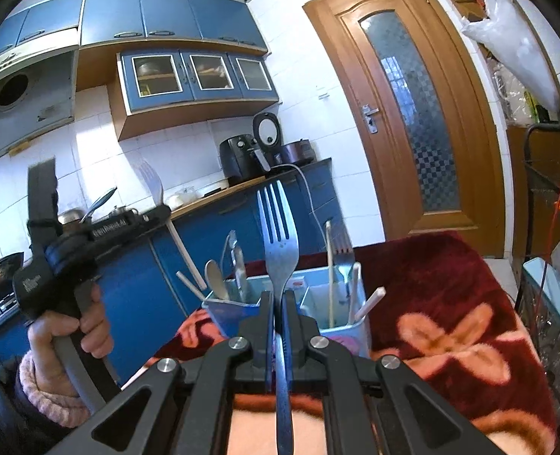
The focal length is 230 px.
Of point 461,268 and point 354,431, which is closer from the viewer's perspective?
point 354,431

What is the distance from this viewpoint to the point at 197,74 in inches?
41.37

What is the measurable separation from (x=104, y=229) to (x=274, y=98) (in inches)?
65.31

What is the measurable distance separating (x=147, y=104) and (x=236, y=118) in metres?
0.845

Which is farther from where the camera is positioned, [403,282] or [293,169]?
[293,169]

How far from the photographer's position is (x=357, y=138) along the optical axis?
4.432 feet

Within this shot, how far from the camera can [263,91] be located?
1420 millimetres

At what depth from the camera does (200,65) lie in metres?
1.062

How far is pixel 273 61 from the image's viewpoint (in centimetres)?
142.5

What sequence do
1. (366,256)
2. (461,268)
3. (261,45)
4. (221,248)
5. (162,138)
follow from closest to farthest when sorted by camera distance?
(461,268)
(366,256)
(221,248)
(162,138)
(261,45)

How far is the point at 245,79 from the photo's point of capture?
1.306 meters

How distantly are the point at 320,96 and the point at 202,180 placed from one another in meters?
0.958

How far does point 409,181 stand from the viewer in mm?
1230

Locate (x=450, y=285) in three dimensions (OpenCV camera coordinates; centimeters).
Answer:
(25.8, 8.3, 27.2)

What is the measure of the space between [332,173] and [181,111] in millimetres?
1059

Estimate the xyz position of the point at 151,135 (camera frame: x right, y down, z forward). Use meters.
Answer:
(-0.757, -0.558, 1.154)

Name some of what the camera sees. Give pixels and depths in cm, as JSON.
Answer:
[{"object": "dark red floral blanket", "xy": [445, 309], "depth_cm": 23.8}, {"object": "metal spoon", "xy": [214, 275], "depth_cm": 29.7}, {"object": "light blue divided utensil holder", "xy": [350, 330], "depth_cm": 20.4}, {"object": "metal fork", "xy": [279, 237], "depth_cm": 13.5}]

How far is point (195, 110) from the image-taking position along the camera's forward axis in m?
1.140
